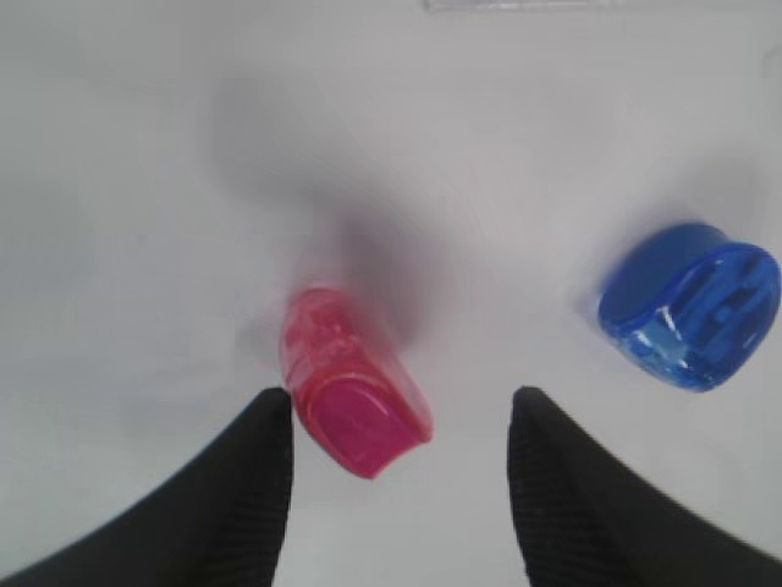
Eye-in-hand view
How do I get my jaws over to the blue pencil sharpener near 692,307? Need all three directions. 7.0 cm to the right, 1.3 cm up and 3.3 cm forward to get there.
The pink pencil sharpener near 348,401 sideways from the fingers: how far? 1.1 cm to the left, more or less.
